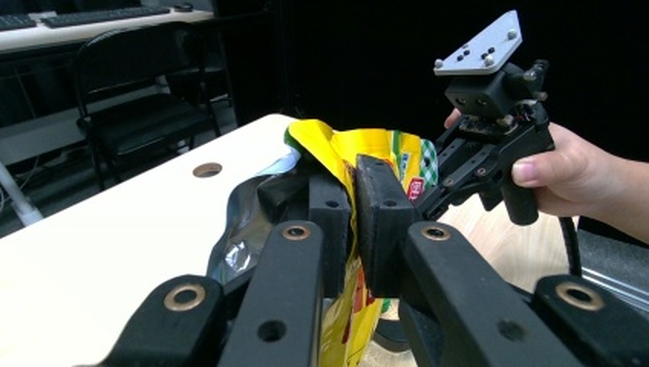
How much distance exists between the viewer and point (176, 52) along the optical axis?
1.17 m

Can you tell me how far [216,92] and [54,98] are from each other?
735 millimetres

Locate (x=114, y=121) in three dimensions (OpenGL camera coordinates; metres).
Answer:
(-0.783, 0.233, -1.228)

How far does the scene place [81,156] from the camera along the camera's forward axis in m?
1.82

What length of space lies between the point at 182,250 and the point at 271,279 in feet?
1.30

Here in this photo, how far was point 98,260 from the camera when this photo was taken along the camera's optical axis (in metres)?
0.40

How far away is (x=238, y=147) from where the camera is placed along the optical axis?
63.4 cm

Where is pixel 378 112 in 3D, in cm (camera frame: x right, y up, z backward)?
(22.9, 30.3, -140.3)

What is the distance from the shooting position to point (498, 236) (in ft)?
1.39

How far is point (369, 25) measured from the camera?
1245 mm

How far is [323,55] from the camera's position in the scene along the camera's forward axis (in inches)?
56.25

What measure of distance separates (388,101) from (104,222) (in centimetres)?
112.8

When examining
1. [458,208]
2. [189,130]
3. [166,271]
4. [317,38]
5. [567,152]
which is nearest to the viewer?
[567,152]

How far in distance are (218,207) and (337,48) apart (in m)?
1.09

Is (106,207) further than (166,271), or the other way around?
(106,207)

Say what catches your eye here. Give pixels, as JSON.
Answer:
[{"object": "yellow foil", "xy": [383, 150]}]

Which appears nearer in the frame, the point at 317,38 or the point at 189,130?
the point at 189,130

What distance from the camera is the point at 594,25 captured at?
2.786 feet
